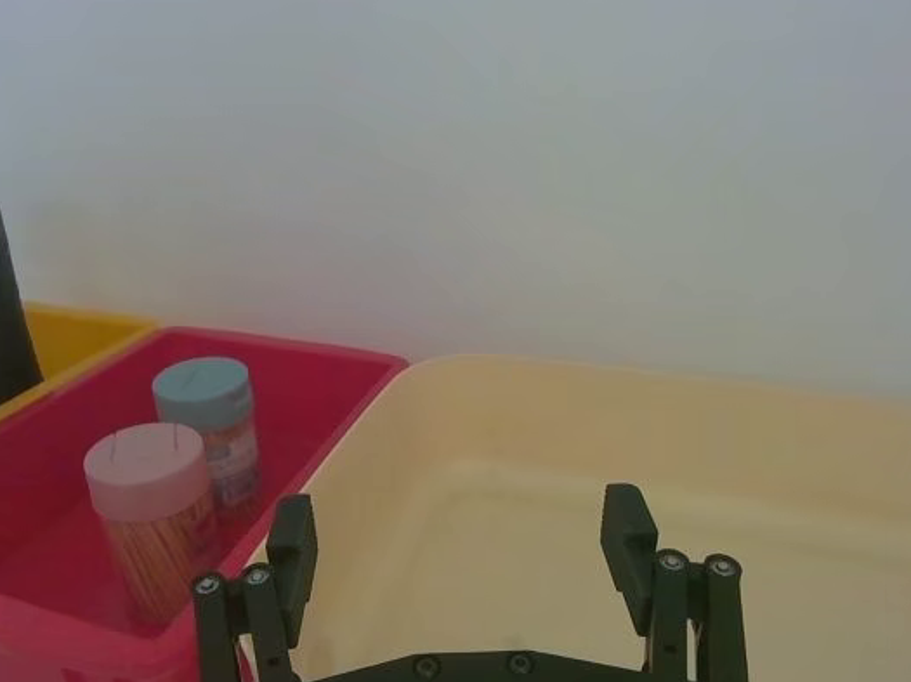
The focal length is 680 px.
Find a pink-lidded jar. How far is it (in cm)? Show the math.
Pixel: (148, 478)
Edge pixels: (108, 534), (212, 510)
Apparent span = √((212 − 108)² + (534 − 510)²) = 107 px
True span ≈ 4.4 cm
Depth = focal length × true span ÷ apparent span = 680 × 4.4 ÷ 107 = 28.0 cm
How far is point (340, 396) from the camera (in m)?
0.424
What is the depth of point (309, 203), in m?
0.437
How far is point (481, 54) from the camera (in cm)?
36.5
